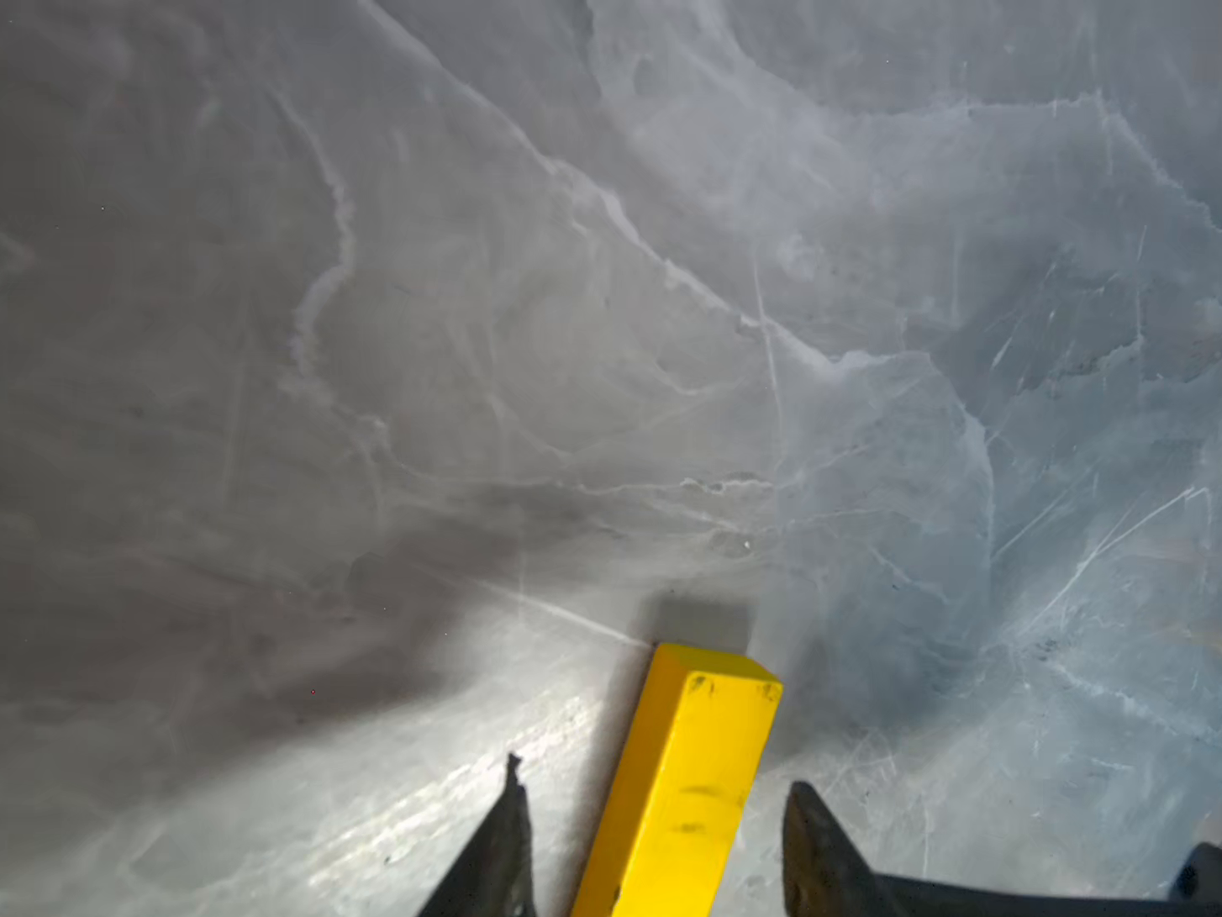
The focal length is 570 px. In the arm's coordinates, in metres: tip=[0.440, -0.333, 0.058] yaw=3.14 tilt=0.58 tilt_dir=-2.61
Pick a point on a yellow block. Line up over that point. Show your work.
Yellow block: pixel (699, 733)
Spot straight below the gripper: (583, 708)
Error right in the image ≈ 0.021 m
Error up in the image ≈ -0.004 m
Image right, in the arm's axes = (cos(yaw), sin(yaw)) = (cos(3.14), sin(3.14)) = (-1.000, 0.002)
Image up, in the arm's axes = (-sin(yaw), cos(yaw)) = (-0.002, -1.000)
Move = error right × image right + error up × image up = 0.021 × (-1.000, 0.002) + (-0.004) × (-0.002, -1.000) = (-0.021, 0.004) m
New position = tip + move = (0.440, -0.333) + (-0.021, 0.004) = (0.419, -0.329) m
Length of the move = √((-0.021)² + 0.004²) = 0.021 m
Lined up already (within 0.02 m)? 0.021 ≥ 0.02, so no
